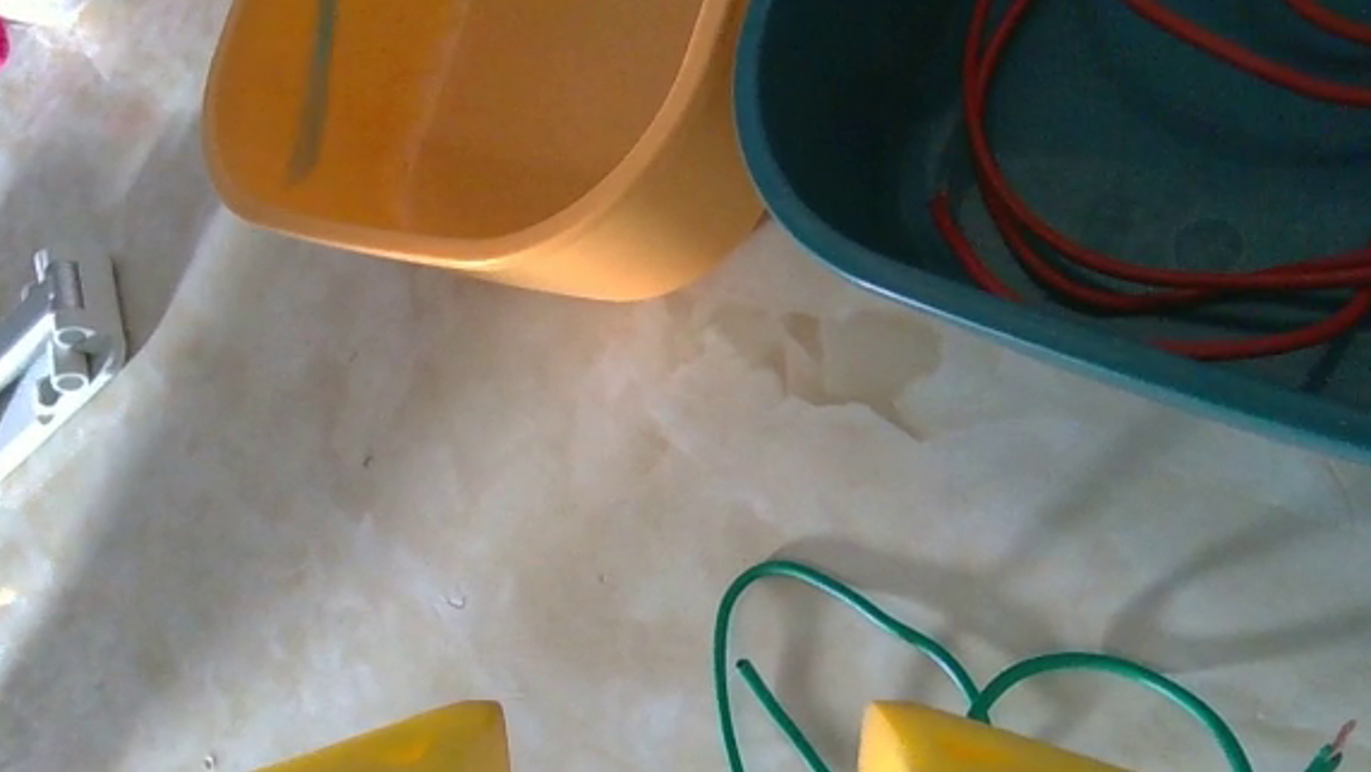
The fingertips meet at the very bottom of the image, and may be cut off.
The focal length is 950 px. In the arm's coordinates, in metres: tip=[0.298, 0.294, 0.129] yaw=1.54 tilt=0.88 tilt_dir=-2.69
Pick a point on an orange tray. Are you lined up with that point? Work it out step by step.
Orange tray: pixel (511, 49)
Spot straight below the gripper: (963, 718)
Offset right in the image ≈ -0.118 m
Offset up in the image ≈ 0.197 m
Image right, in the arm's axes = (cos(yaw), sin(yaw)) = (cos(1.54), sin(1.54)) = (0.031, 1.000)
Image up, in the arm's axes = (-sin(yaw), cos(yaw)) = (-1.000, 0.031)
Move = offset right * image right + offset up * image up = -0.118 * (0.031, 1.000) + 0.197 * (-1.000, 0.031) = (-0.201, -0.112) m
Target = tip + move = (0.298, 0.294) + (-0.201, -0.112) = (0.097, 0.182) m
Length of the move = sqrt((-0.201)^2 + (-0.112)^2) = 0.230 m
Lined up (within 0.02 m)? 0.230 >= 0.02, so no
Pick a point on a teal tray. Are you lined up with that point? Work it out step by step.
Teal tray: pixel (775, 123)
Spot straight below the gripper: (963, 718)
Offset right in the image ≈ -0.008 m
Offset up in the image ≈ 0.104 m
Image right, in the arm's axes = (cos(yaw), sin(yaw)) = (cos(1.54), sin(1.54)) = (0.031, 1.000)
Image up, in the arm's axes = (-sin(yaw), cos(yaw)) = (-1.000, 0.031)
Move = offset right * image right + offset up * image up = -0.008 * (0.031, 1.000) + 0.104 * (-1.000, 0.031) = (-0.104, -0.005) m
Target = tip + move = (0.298, 0.294) + (-0.104, -0.005) = (0.194, 0.289) m
Length of the move = sqrt((-0.104)^2 + (-0.005)^2) = 0.104 m
Lined up (within 0.02 m)? 0.104 >= 0.02, so no
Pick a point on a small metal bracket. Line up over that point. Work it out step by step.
Small metal bracket: pixel (32, 346)
Spot straight below the gripper: (963, 718)
Offset right in the image ≈ -0.332 m
Offset up in the image ≈ 0.131 m
Image right, in the arm's axes = (cos(yaw), sin(yaw)) = (cos(1.54), sin(1.54)) = (0.031, 1.000)
Image up, in the arm's axes = (-sin(yaw), cos(yaw)) = (-1.000, 0.031)
Move = offset right * image right + offset up * image up = -0.332 * (0.031, 1.000) + 0.131 * (-1.000, 0.031) = (-0.141, -0.328) m
Target = tip + move = (0.298, 0.294) + (-0.141, -0.328) = (0.157, -0.034) m
Length of the move = sqrt((-0.141)^2 + (-0.328)^2) = 0.357 m
Lined up before moving (within 0.02 m)? 0.357 >= 0.02, so no
